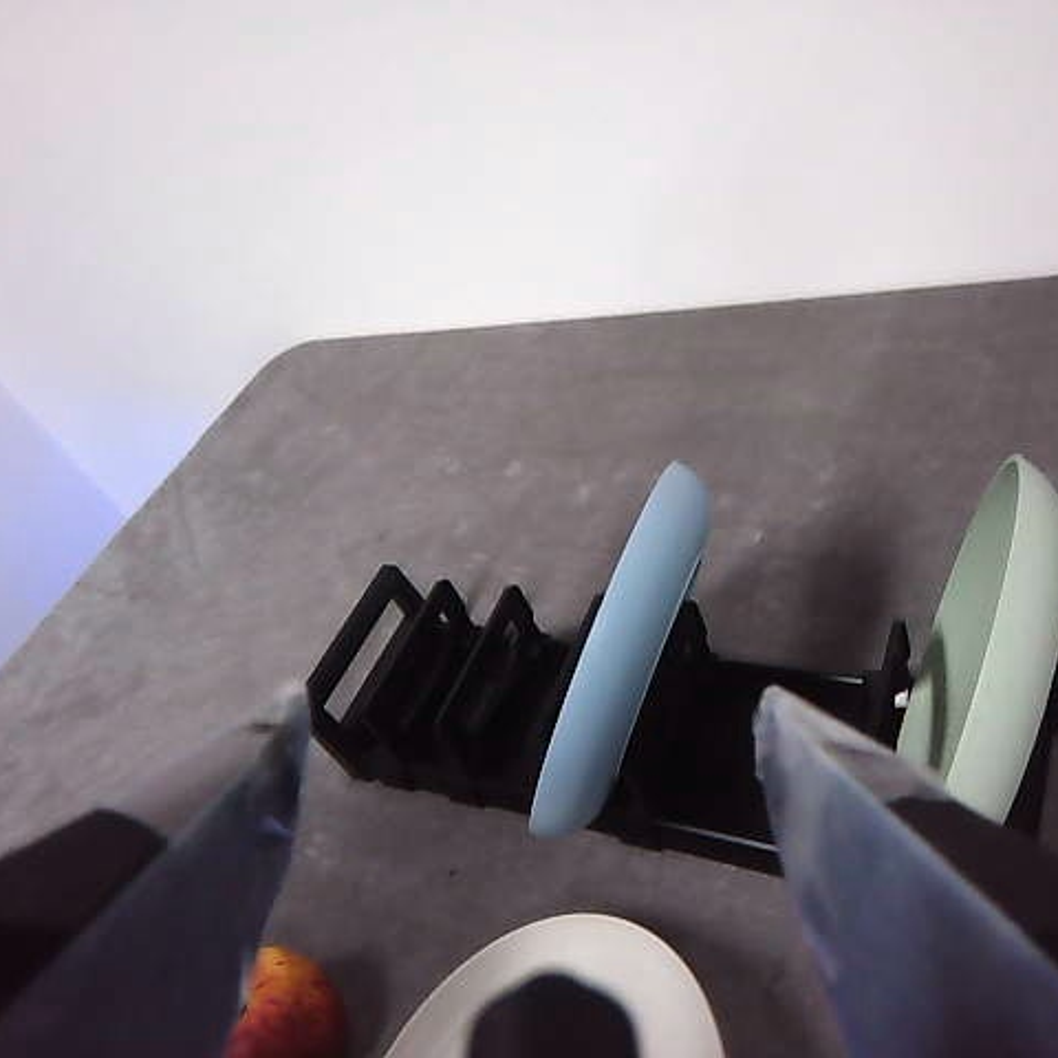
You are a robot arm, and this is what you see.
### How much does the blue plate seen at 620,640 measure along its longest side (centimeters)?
Roughly 18.1 centimeters.

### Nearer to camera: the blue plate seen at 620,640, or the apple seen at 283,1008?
It's the blue plate.

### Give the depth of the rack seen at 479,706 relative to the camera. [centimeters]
60.9 centimeters.

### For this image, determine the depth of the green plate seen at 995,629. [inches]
About 12.8 inches.

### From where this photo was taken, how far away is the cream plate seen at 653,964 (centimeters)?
It's roughly 46.0 centimeters from the lens.

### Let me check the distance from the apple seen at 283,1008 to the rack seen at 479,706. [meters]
They're about 0.197 meters apart.

